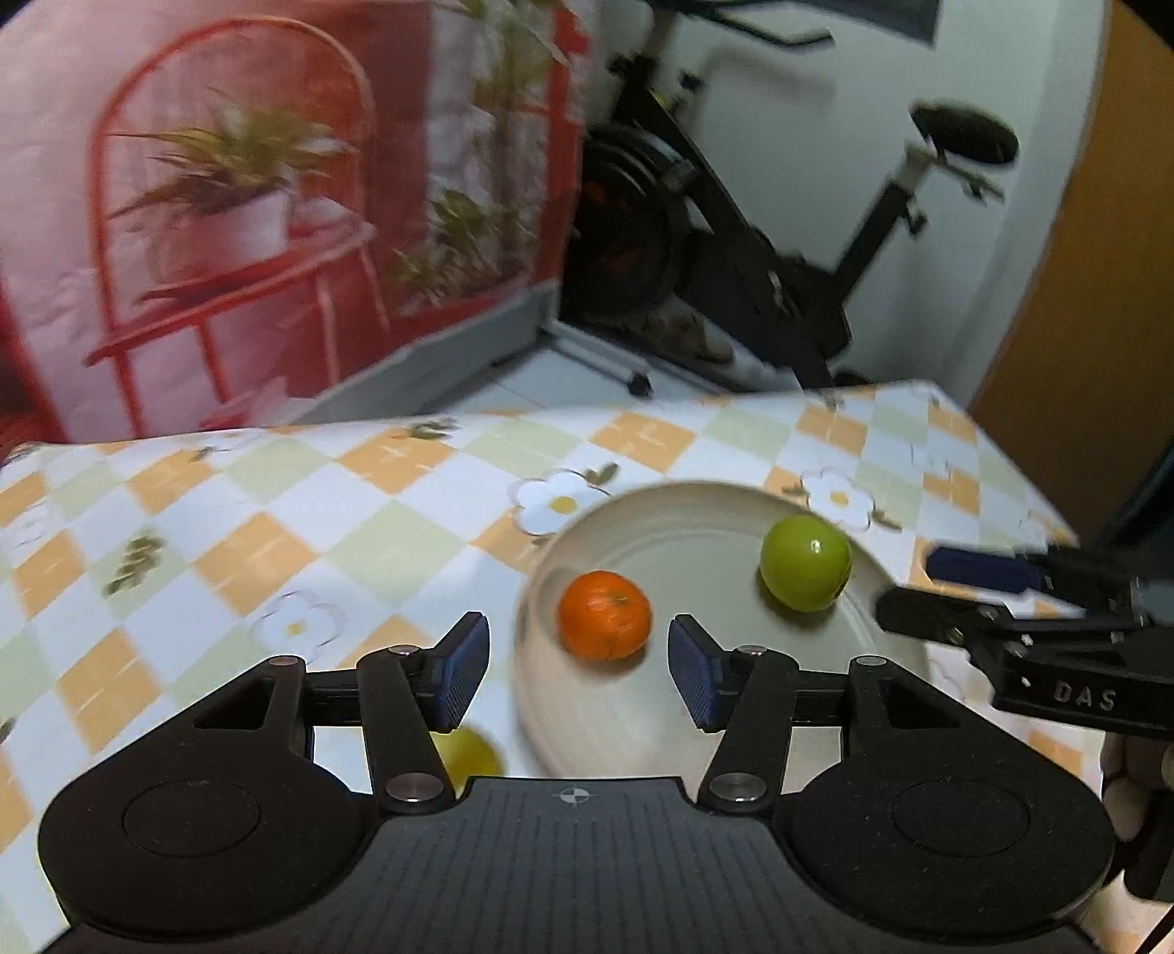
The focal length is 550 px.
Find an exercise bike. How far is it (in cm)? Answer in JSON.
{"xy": [637, 249], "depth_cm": 115.1}
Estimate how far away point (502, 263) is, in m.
1.021
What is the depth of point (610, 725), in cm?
21.6
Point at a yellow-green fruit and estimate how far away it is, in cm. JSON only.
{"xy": [467, 753], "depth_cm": 17.0}
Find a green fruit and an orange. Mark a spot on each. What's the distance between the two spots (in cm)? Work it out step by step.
Green fruit: pixel (805, 564), depth ≈ 24.4 cm
Orange: pixel (605, 614), depth ≈ 22.1 cm
Offset across the image ≈ 9.8 cm
Depth offset = 24.4 - 22.1 = 2.3 cm
Distance = √(offset across the image² + depth offset²) = √(9.8² + 2.3²) = 10.1 cm
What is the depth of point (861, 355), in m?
1.256
